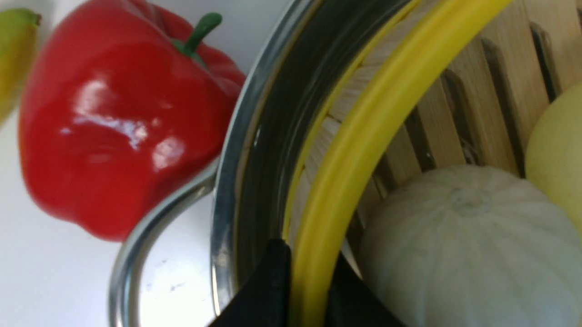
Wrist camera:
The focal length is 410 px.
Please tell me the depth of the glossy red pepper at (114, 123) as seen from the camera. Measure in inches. 5.0 inches
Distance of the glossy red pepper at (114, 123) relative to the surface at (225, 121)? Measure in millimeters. 34 millimeters
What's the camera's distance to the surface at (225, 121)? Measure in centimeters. 13.6 centimeters
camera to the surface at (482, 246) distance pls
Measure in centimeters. 11.0 centimeters
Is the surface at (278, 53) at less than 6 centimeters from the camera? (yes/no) no
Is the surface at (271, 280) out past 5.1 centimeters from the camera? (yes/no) yes
